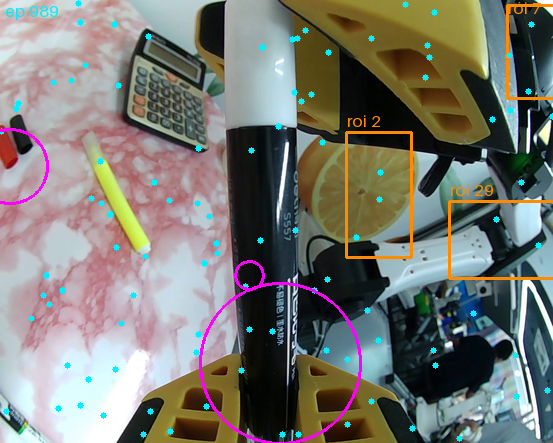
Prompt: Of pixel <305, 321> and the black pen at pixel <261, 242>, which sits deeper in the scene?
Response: Pixel <305, 321>.

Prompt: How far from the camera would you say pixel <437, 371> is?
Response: 195.8 cm.

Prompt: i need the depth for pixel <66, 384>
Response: 14.0 cm.

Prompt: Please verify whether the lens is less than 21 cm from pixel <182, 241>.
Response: No.

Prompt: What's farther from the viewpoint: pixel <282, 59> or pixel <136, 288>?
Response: Pixel <136, 288>.

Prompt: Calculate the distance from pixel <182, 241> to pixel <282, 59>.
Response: 28.2 cm.

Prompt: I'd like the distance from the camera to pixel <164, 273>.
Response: 27.0 cm.

